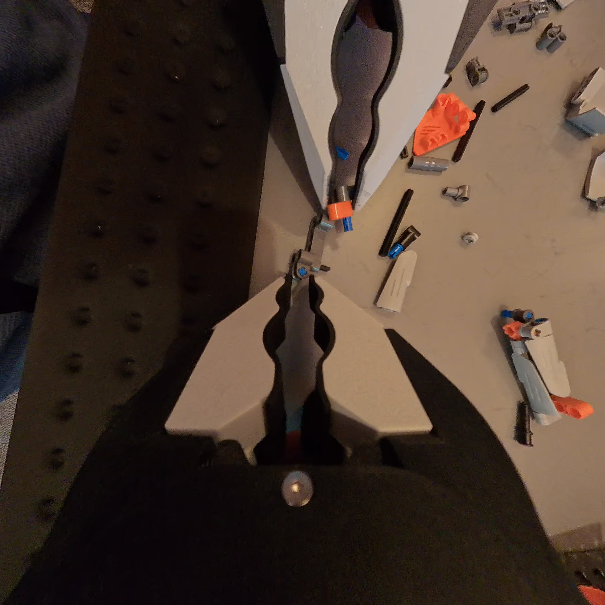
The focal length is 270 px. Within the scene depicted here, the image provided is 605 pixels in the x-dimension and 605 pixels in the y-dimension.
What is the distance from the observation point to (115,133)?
133mm

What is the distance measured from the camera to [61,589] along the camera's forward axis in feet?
0.125

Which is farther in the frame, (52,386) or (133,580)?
(52,386)

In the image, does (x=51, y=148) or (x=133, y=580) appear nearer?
(x=133, y=580)

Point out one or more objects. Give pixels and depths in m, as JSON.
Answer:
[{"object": "grey connector", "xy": [309, 259], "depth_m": 0.155}]

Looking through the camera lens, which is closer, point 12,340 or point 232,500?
point 232,500

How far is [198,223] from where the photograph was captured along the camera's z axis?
135 millimetres

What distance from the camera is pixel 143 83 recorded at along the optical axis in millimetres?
136

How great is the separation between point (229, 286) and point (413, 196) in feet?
0.425

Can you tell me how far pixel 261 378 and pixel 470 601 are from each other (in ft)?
0.182

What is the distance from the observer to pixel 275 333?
0.100 m

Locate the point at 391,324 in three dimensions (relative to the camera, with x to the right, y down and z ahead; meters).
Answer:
(0.054, 0.013, 0.165)

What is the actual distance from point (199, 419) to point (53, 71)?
0.713 feet

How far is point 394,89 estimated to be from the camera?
4.23 inches

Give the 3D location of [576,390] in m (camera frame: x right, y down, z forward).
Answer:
(0.177, 0.057, 0.175)

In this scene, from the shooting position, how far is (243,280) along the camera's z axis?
145mm

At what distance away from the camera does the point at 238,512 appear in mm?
46

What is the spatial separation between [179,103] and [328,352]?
147 millimetres
